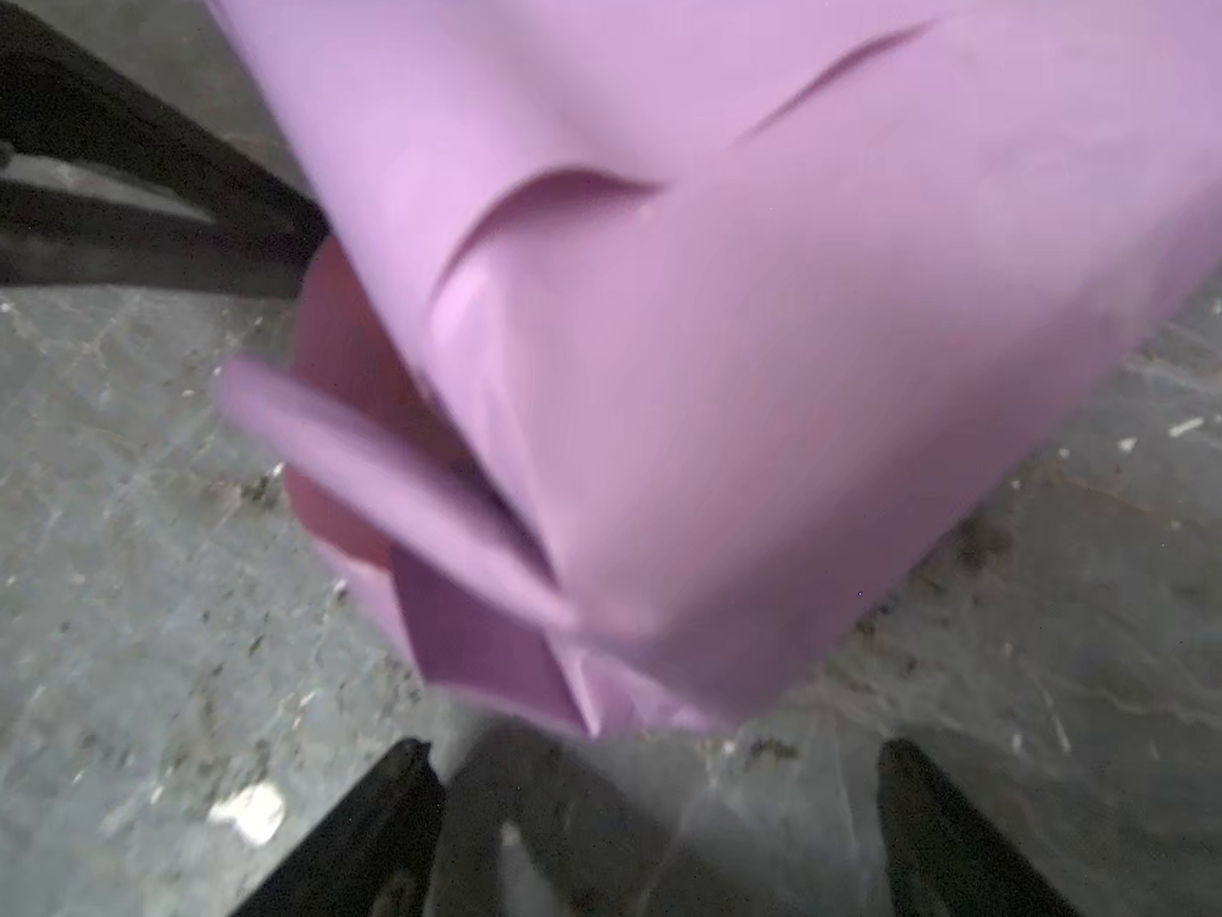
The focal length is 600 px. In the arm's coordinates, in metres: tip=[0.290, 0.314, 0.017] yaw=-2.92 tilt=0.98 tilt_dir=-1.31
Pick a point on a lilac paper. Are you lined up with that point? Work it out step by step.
Lilac paper: at (773, 179)
Where the gripper would land if it went straight down: (652, 770)
Error right in the image ≈ 0.017 m
Error up in the image ≈ 0.046 m
Image right, in the arm's axes = (cos(yaw), sin(yaw)) = (cos(-2.92), sin(-2.92)) = (-0.976, -0.220)
Image up, in the arm's axes = (-sin(yaw), cos(yaw)) = (0.220, -0.976)
Move = error right × image right + error up × image up = 0.017 × (-0.976, -0.220) + 0.046 × (0.220, -0.976) = (-0.006, -0.049) m
Goal = tip + move = (0.290, 0.314) + (-0.006, -0.049) = (0.284, 0.265) m
Length of the move = √((-0.006)² + (-0.049)²) = 0.049 m
Lined up (within 0.02 m)? 0.049 ≥ 0.02, so no
